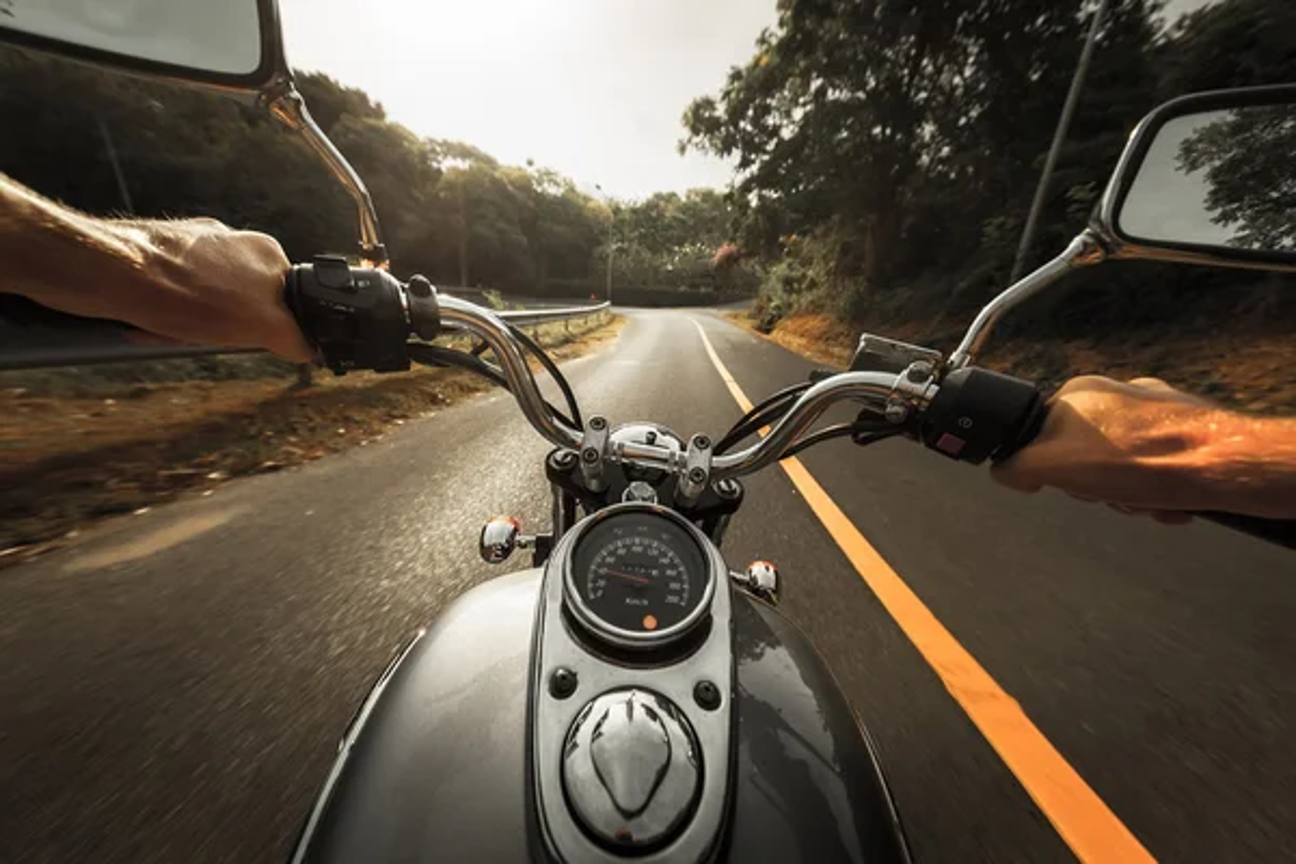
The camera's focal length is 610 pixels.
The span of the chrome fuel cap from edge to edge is 3.1 inches.
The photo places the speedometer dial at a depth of 16.5 inches.
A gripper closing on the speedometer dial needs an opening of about 3.8 inches.
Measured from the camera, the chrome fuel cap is 11.9 inches away.
